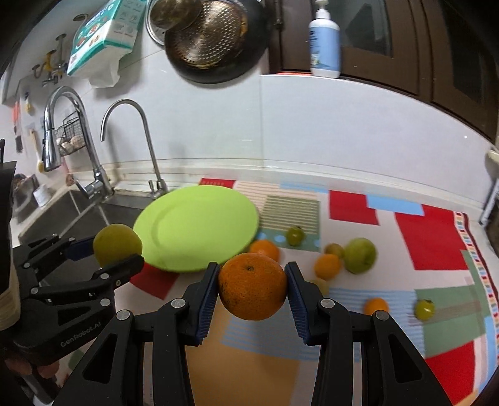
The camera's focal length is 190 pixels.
(1) If this camera image were flipped horizontally twice, which side of the big green apple located at column 359, row 255 would the large orange located at column 252, row 286 be on: left or right?
Solution: left
(2) If the image were rotated 180 degrees in its own plane, which side of the large orange located at column 252, row 286 would the big green apple located at column 359, row 255 be on, left or right?
Solution: left
(3) If a point cloud filter discards everything nearer than a cutoff distance, which of the small green tomato located at column 295, row 236 or the large orange located at column 252, row 286 could survive while the other is cut?
Solution: the small green tomato
